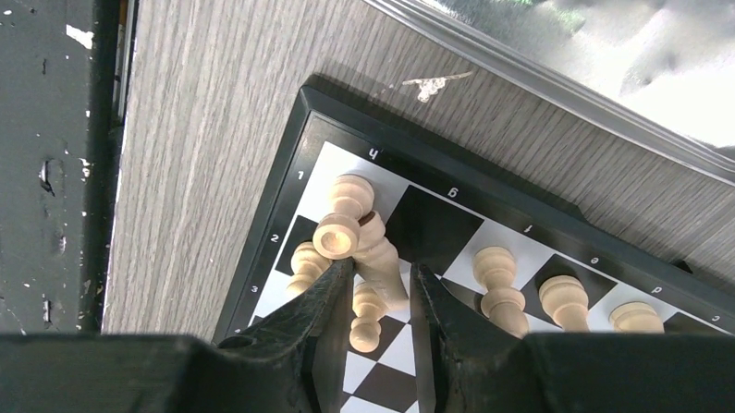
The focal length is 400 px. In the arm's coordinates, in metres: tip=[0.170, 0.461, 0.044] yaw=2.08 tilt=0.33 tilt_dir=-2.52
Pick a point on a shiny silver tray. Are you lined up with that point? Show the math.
Shiny silver tray: at (657, 66)
Spot straight below the gripper: (378, 268)
Gap right in the image ≈ 0.090 m
Gap up in the image ≈ 0.069 m
Image right, in the arm's axes = (cos(yaw), sin(yaw)) = (cos(2.08), sin(2.08)) = (-0.487, 0.873)
Image up, in the arm's axes = (-sin(yaw), cos(yaw)) = (-0.873, -0.487)
Move = gap right · image right + gap up · image up = 0.090 · (-0.487, 0.873) + 0.069 · (-0.873, -0.487) = (-0.104, 0.045) m
Goal = tip + move = (0.170, 0.461) + (-0.104, 0.045) = (0.066, 0.506) m
Distance to move = √((-0.104)² + 0.045²) = 0.113 m
Lined up (within 0.02 m)? 0.113 ≥ 0.02, so no
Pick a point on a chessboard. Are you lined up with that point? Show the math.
Chessboard: at (454, 207)
Spot straight below the gripper: (378, 268)
Gap right in the image ≈ 0.028 m
Gap up in the image ≈ 0.021 m
Image right, in the arm's axes = (cos(yaw), sin(yaw)) = (cos(2.08), sin(2.08)) = (-0.487, 0.873)
Image up, in the arm's axes = (-sin(yaw), cos(yaw)) = (-0.873, -0.487)
Move = gap right · image right + gap up · image up = 0.028 · (-0.487, 0.873) + 0.021 · (-0.873, -0.487) = (-0.032, 0.014) m
Goal = tip + move = (0.170, 0.461) + (-0.032, 0.014) = (0.138, 0.475) m
Distance to move = √((-0.032)² + 0.014²) = 0.035 m
Lined up (within 0.02 m)? 0.035 ≥ 0.02, so no
